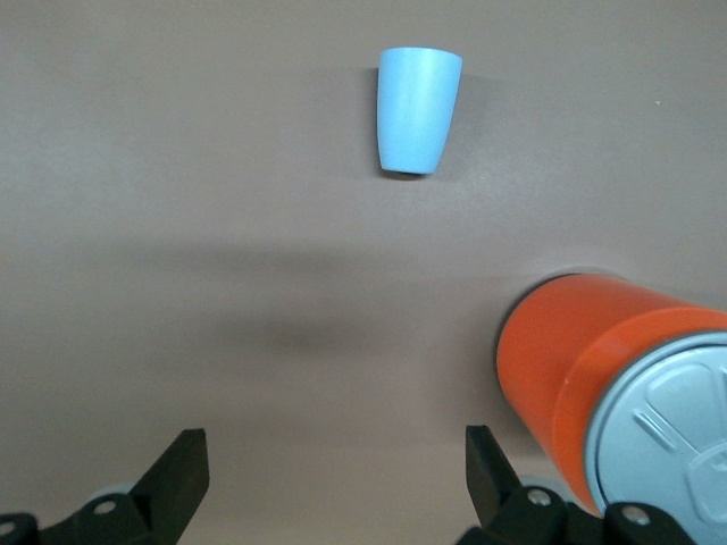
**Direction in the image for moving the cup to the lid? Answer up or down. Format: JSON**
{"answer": "down"}

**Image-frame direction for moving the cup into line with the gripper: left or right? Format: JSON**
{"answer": "left"}

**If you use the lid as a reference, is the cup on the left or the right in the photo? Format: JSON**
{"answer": "left"}

